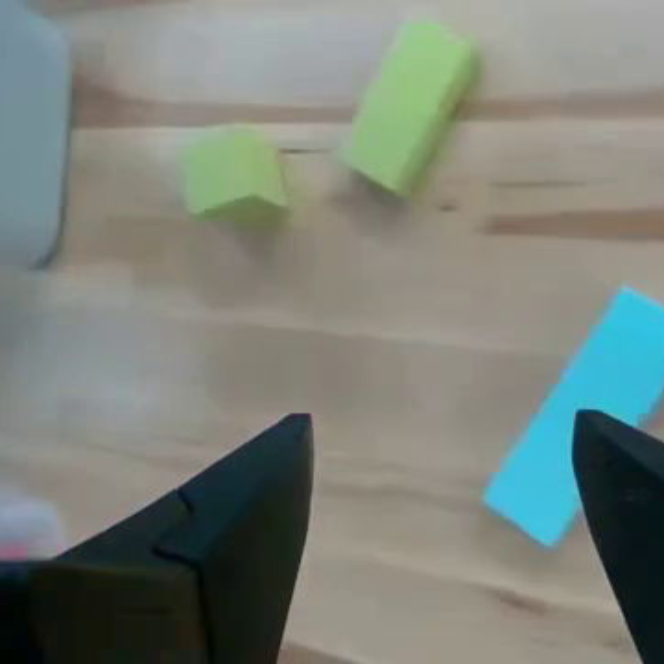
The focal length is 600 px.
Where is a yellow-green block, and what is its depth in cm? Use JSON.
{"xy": [425, 80], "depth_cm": 22.1}
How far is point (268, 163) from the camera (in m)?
0.246
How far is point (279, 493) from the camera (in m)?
0.084
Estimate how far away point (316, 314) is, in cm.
25.4
